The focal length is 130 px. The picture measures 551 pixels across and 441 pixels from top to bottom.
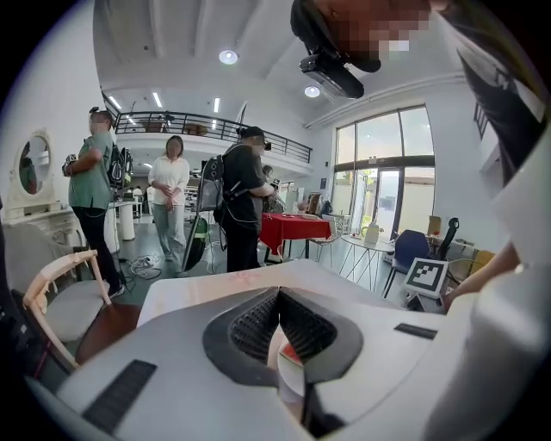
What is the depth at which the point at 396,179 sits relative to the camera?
2923 mm

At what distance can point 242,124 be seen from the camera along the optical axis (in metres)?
3.824

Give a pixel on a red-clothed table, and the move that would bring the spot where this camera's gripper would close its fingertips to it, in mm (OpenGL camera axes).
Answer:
[294,228], offset (165, -5, -1213)

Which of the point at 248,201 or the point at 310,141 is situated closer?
the point at 248,201

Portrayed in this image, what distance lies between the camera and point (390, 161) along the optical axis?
116.91 inches

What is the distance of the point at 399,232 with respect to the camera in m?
2.856

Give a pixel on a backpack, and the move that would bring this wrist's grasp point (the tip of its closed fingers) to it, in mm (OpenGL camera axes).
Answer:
(212,185), offset (-425, 294, -664)

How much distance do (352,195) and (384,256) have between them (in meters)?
2.524

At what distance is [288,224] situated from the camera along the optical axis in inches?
50.74

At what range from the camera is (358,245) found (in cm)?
91.1

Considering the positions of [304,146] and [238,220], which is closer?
[238,220]

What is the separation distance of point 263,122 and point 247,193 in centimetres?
506.3

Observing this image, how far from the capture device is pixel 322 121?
4.483 meters

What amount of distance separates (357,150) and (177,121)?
6.287m

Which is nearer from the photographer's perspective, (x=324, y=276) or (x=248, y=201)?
(x=324, y=276)

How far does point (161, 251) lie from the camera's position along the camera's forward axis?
5.385ft

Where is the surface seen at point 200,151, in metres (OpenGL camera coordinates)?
(-2.332, 2.185, -3.343)

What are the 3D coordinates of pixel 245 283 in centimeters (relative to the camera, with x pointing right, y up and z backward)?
(-9.6, -18.8, -37.5)

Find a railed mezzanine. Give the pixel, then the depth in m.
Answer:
(207, 126), 3.588 m

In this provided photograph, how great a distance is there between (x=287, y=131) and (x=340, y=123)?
218.0cm
